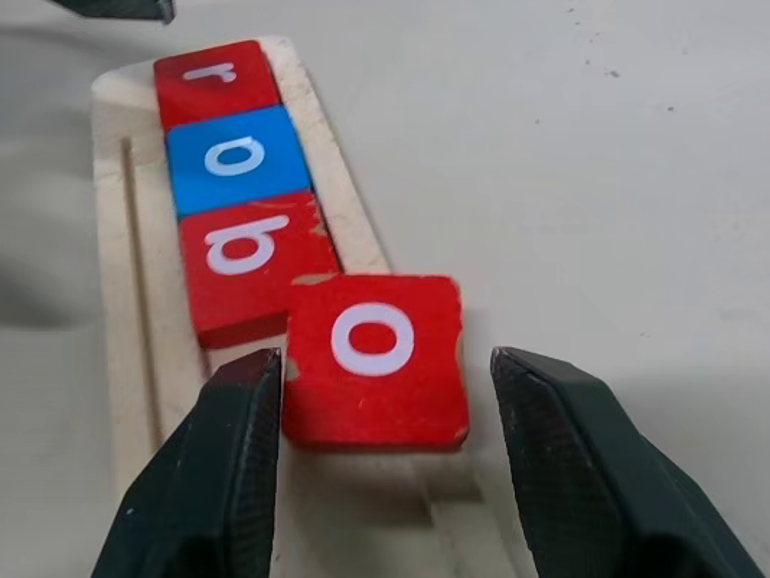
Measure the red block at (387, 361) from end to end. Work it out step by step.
Real size ≈ 3.0 cm
Edges: (288, 359), (459, 364)
Apparent size = √((459 − 288)² + (364 − 359)²) = 171 px
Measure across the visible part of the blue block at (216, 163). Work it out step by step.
Real size ≈ 3.1 cm
Edges: (171, 173), (299, 145)
Apparent size = √((299 − 171)² + (173 − 145)²) = 131 px
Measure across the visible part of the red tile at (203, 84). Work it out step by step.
Real size ≈ 3.1 cm
Edges: (157, 96), (270, 69)
Apparent size = √((270 − 157)² + (96 − 69)²) = 116 px
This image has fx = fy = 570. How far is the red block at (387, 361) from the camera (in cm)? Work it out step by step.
Distance from the camera = focal length × real size / apparent size = 570 × 3.0 / 171 = 10.0 cm
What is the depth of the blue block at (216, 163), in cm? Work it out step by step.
Distance from the camera = focal length × real size / apparent size = 570 × 3.1 / 131 = 13.5 cm
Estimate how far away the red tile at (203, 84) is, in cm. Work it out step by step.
Distance from the camera = focal length × real size / apparent size = 570 × 3.1 / 116 = 15.2 cm
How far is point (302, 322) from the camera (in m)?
0.106
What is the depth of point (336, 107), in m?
0.154
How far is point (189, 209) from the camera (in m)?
0.127
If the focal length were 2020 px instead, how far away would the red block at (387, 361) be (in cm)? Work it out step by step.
Distance from the camera = focal length × real size / apparent size = 2020 × 3.0 / 171 = 35.4 cm
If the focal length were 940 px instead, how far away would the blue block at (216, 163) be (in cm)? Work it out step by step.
Distance from the camera = focal length × real size / apparent size = 940 × 3.1 / 131 = 22.2 cm
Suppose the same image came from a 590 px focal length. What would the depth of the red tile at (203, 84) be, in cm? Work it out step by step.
Distance from the camera = focal length × real size / apparent size = 590 × 3.1 / 116 = 15.8 cm
